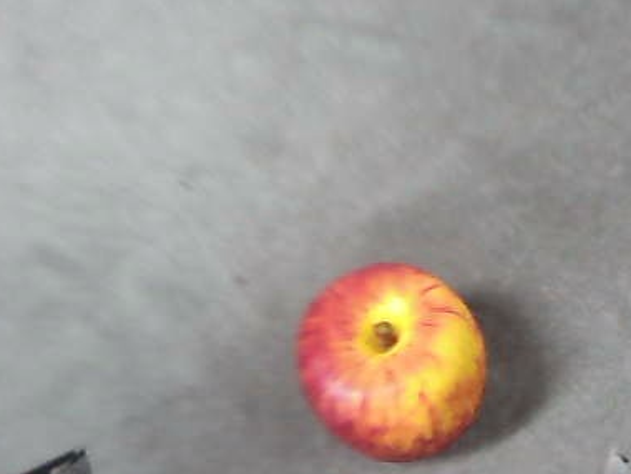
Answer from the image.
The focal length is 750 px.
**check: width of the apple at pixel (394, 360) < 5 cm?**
No

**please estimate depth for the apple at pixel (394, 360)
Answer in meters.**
It's about 0.257 m away.

